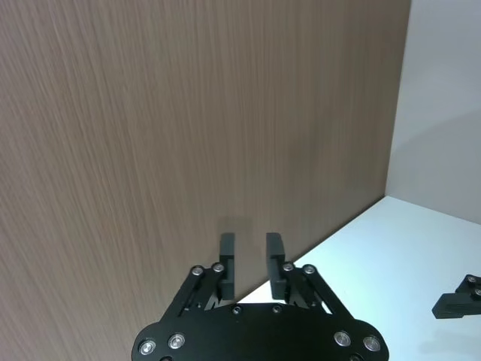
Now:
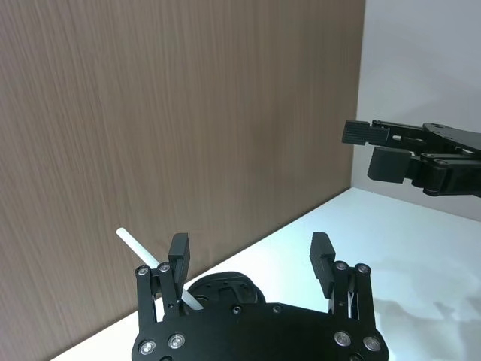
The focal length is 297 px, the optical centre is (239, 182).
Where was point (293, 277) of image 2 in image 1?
hidden
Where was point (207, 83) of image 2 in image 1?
[246, 100]
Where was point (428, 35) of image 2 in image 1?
out of view
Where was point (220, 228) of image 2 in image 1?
[255, 252]
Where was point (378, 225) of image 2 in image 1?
[421, 242]
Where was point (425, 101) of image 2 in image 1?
[480, 106]
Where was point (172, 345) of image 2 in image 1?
on the gripper
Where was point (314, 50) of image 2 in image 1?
[358, 51]
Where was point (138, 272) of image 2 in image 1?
on the gripper
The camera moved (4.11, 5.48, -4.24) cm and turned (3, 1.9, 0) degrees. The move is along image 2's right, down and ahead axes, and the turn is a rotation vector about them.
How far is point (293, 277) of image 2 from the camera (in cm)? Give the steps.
Same point in image 1: hidden, so can't triangulate
Depth ≈ 46.2 cm
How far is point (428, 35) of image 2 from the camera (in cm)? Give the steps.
Same point in image 1: out of view, so can't triangulate
Depth ≈ 55.0 cm
